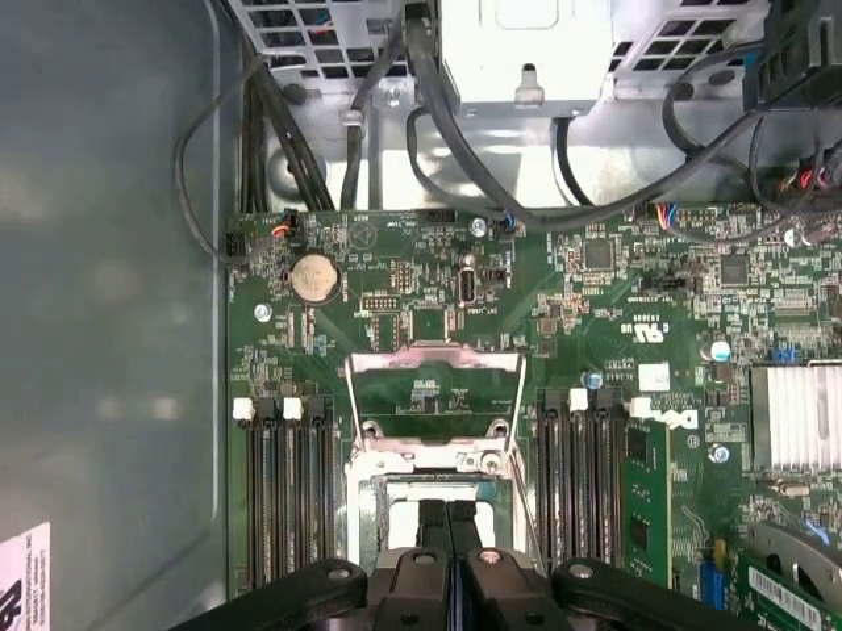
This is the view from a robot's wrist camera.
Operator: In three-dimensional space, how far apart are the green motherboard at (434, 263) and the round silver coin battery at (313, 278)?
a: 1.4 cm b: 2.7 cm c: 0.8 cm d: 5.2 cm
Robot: d
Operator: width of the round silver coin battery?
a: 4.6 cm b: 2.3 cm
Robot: b
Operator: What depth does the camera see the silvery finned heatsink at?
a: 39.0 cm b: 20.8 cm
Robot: b
